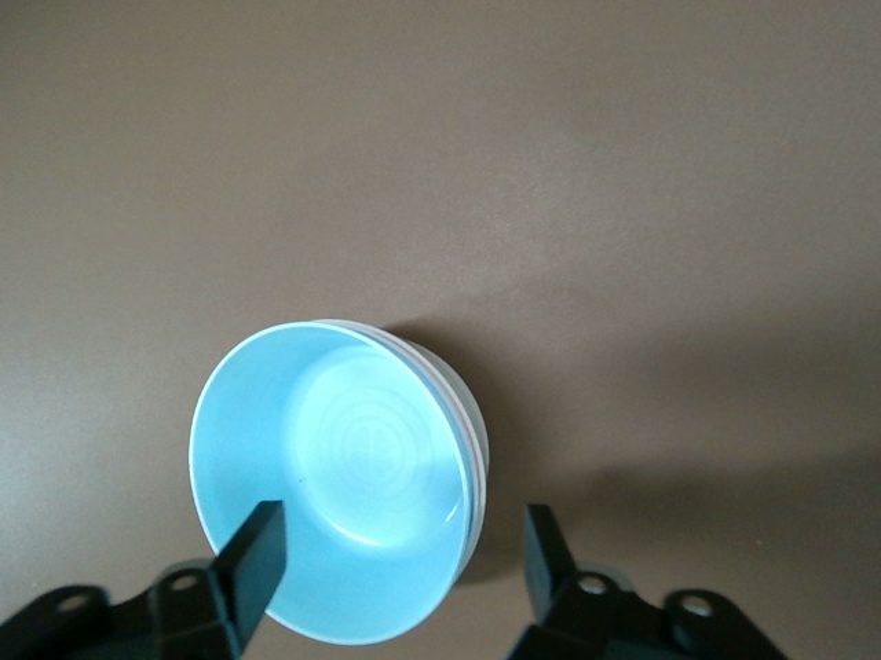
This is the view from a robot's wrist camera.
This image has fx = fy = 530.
Q1. how far should the hand go to the side and up or down to be in front of the blue bowl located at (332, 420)
[A] right: 39 millimeters; up: 11 millimeters
[B] left: 39 millimeters; up: 11 millimeters
A1. B

Q2. Would moving the gripper 100 millimeters in its pointing direction leave it still before the blue bowl?
[A] Yes
[B] No
A2. B

